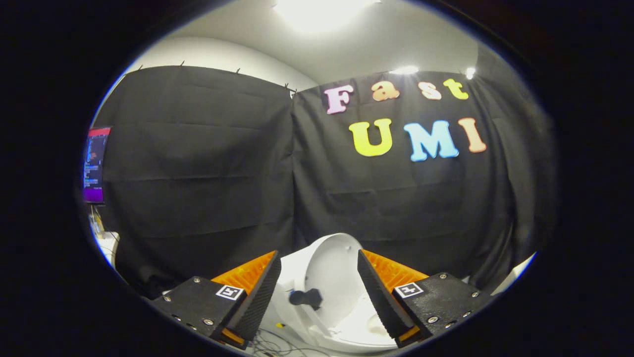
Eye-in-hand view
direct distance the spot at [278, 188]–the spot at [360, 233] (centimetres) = 71.6
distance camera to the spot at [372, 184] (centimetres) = 107.5
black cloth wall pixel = [207, 164]
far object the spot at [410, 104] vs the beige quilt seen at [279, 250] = no beige quilt in view
